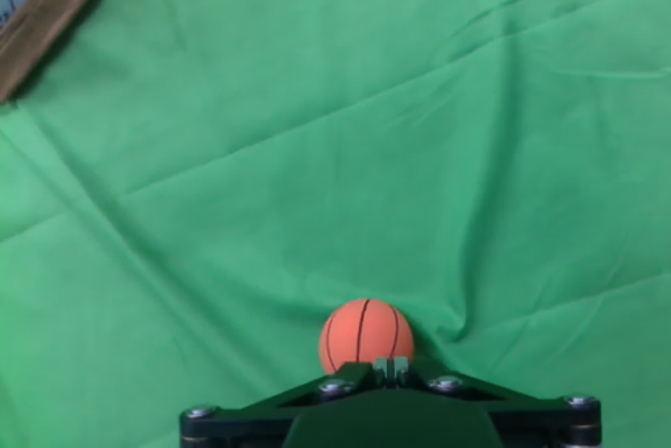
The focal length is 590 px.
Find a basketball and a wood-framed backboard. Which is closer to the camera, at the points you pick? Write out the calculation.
Basketball: at (366, 334), depth ~ 36.1 cm
Wood-framed backboard: at (30, 4), depth ~ 42.2 cm
Compare the depths: 36.1 < 42.2
Answer: basketball
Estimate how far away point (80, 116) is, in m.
0.445
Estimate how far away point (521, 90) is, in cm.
39.5
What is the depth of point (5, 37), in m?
0.425
